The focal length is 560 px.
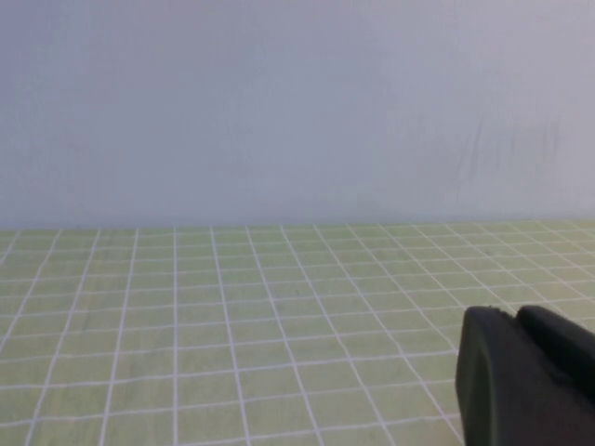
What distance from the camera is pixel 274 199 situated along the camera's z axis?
768mm

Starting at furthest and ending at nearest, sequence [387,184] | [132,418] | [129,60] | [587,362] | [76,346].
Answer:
1. [387,184]
2. [129,60]
3. [76,346]
4. [132,418]
5. [587,362]

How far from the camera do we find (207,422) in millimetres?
399

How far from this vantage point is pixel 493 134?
31.17 inches

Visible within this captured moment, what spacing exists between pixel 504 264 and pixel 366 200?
21.2cm

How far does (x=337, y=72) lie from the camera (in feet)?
2.35

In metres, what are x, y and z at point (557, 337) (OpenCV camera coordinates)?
(0.045, 0.018, 0.096)

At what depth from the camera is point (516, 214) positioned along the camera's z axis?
32.97 inches

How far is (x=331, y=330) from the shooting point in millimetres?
512

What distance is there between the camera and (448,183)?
805 mm

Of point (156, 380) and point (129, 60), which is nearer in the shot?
point (156, 380)

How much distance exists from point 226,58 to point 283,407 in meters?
0.44

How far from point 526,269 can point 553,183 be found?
0.25 meters

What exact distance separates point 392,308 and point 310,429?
0.19 m

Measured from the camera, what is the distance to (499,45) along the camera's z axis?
0.74 m

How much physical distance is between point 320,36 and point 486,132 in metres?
0.27

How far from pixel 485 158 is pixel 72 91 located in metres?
0.56

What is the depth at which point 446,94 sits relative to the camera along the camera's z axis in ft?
2.48

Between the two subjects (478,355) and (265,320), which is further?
(265,320)

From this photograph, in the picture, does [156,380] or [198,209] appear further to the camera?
[198,209]

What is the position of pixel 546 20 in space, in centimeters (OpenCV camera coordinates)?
(32.8, -27.3, 73.7)

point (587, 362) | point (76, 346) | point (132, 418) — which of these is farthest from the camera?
point (76, 346)

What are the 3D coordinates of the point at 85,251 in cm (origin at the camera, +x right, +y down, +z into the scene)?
(-25.0, 2.5, 67.7)
